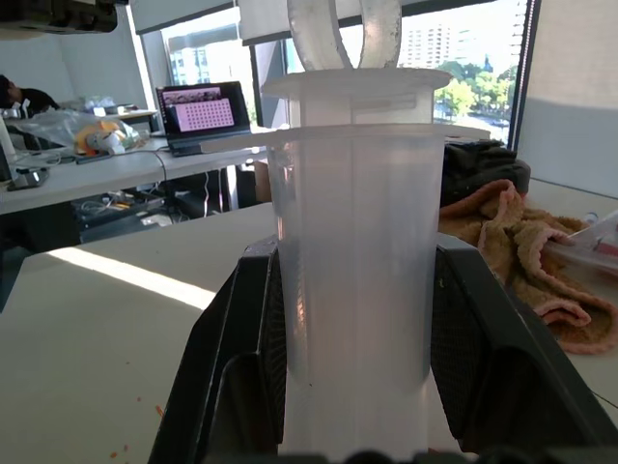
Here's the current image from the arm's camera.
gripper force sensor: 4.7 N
Prompt: Which of these two is further from the camera: the surface at column 117, row 152, the surface at column 181, row 297? Return JSON.
Response: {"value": "surface at column 117, row 152"}

Prompt: I need the actual distance from the syringe barrel @ column 352, row 291 to the surface at column 181, row 297, not the on-screen one. (Unit: mm) Roughly is fine. Return JSON.
Response: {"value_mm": 352}

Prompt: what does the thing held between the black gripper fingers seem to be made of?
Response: it looks like it's made of translucent plastic.

Prompt: Farther one, the surface at column 14, row 177 or the syringe barrel @ column 352, row 291? Return JSON.
Response: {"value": "surface at column 14, row 177"}

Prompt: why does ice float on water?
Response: ice is less dense than liquid water, so it floats.

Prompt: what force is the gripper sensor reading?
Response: 4.7 N

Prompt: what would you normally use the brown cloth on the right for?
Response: wiping or drying things

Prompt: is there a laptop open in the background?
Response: yes, there is

